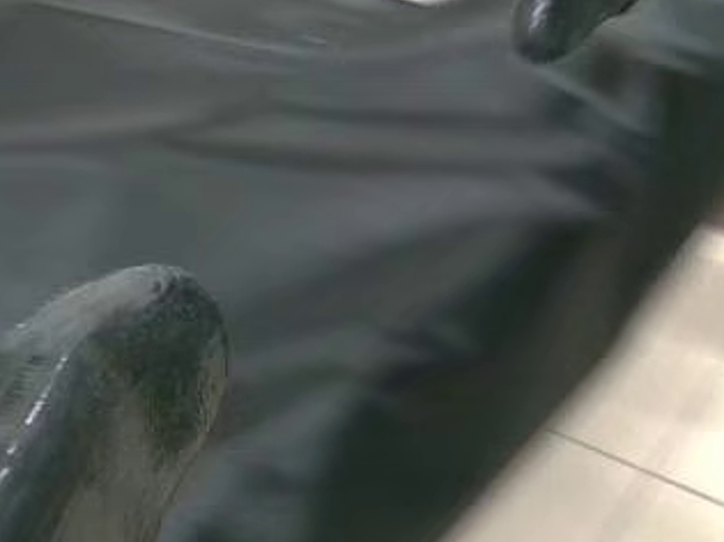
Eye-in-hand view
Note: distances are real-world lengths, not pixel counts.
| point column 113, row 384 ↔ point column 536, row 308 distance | 168 mm |
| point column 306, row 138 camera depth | 282 mm |
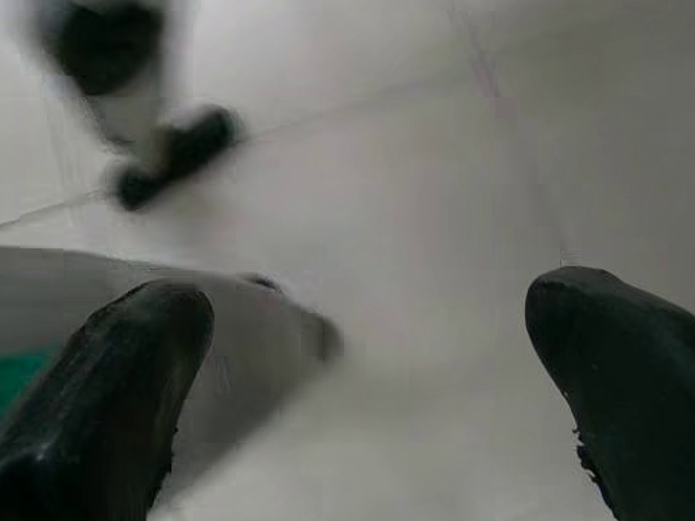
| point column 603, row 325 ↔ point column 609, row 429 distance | 15 mm |
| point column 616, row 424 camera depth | 78 mm |
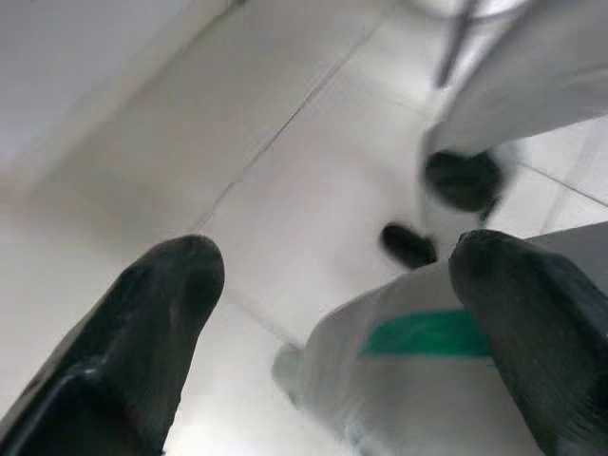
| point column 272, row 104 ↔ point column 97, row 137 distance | 399 mm |
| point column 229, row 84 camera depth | 853 mm |
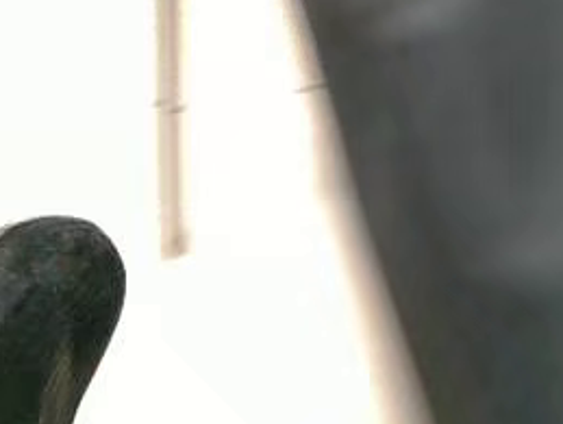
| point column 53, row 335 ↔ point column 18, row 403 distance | 9 mm |
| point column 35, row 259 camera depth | 83 mm |
